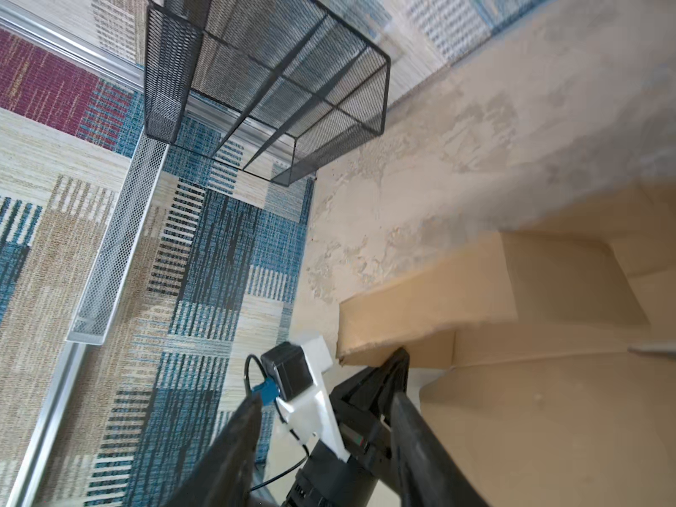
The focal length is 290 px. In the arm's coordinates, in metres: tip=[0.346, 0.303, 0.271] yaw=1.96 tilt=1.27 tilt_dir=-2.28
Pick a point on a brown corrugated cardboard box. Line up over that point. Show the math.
Brown corrugated cardboard box: at (564, 421)
Going straight down, the gripper lands at: (595, 424)
Offset right in the picture ≈ -0.019 m
Offset up in the picture ≈ 0.003 m
Picture right, in the arm's axes = (cos(yaw), sin(yaw)) = (cos(1.96), sin(1.96)) = (-0.379, 0.925)
Picture up, in the arm's axes = (-sin(yaw), cos(yaw)) = (-0.925, -0.379)
Move = offset right * picture right + offset up * picture up = -0.019 * (-0.379, 0.925) + 0.003 * (-0.925, -0.379) = (0.004, -0.019) m
New position = tip + move = (0.346, 0.303) + (0.004, -0.019) = (0.350, 0.284) m
Distance to move = sqrt(0.004^2 + (-0.019)^2) = 0.019 m
Lined up already (within 0.02 m)? 0.019 < 0.02, so yes
